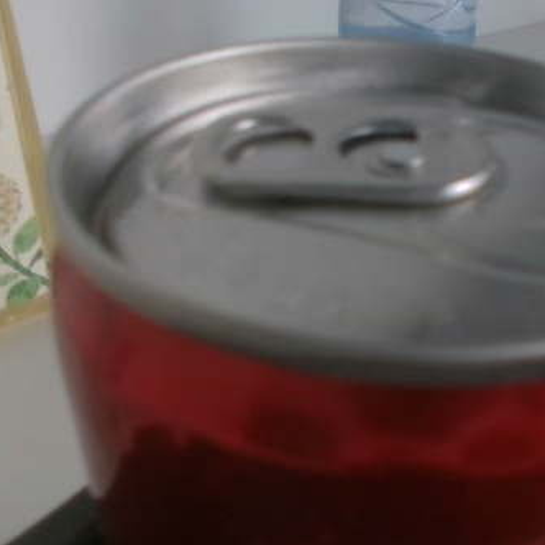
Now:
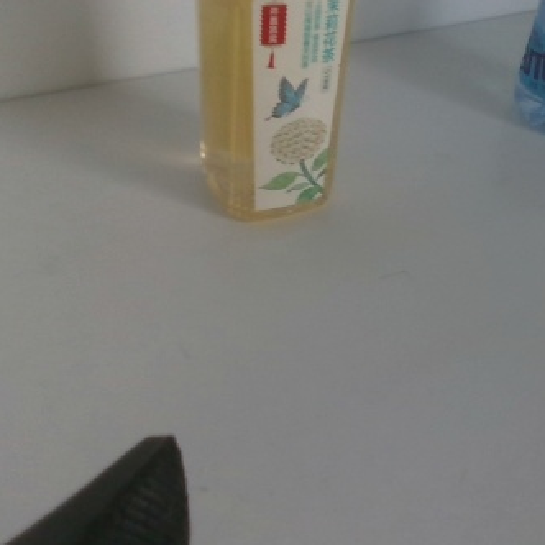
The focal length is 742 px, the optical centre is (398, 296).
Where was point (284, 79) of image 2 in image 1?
out of view
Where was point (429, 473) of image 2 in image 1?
out of view
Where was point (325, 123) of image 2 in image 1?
[15, 179]
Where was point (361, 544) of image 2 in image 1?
out of view
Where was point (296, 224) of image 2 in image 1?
[12, 336]
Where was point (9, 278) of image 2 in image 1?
out of view
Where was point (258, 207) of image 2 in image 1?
out of view
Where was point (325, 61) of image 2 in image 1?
out of view
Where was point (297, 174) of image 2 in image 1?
out of view
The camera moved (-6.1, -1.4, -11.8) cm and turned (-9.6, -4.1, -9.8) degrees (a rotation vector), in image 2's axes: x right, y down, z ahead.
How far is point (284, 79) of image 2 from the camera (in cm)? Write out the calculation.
In image 1: out of view, so can't triangulate
Estimated depth ≈ 32.5 cm
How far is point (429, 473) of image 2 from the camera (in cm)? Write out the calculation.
In image 1: out of view, so can't triangulate
Estimated depth ≈ 29.4 cm
